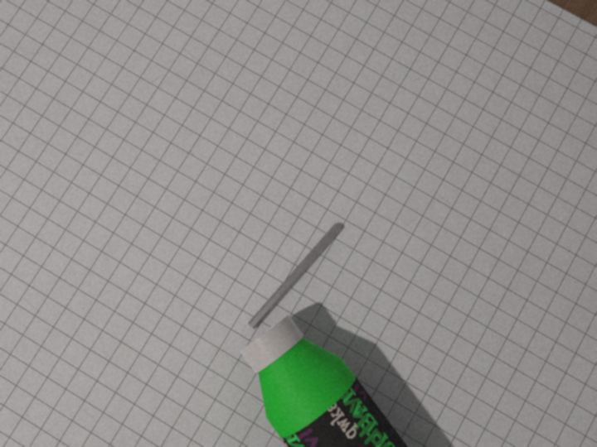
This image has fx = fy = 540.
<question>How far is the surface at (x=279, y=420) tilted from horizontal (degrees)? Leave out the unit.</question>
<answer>46</answer>
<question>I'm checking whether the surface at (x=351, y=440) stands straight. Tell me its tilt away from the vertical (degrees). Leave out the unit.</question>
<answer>78</answer>
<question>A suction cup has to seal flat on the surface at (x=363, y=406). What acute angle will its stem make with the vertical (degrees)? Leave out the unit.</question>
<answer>52</answer>
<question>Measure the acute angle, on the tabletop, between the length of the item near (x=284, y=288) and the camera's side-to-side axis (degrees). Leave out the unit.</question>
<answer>49</answer>
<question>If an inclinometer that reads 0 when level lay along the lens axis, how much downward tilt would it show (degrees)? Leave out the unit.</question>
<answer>83</answer>
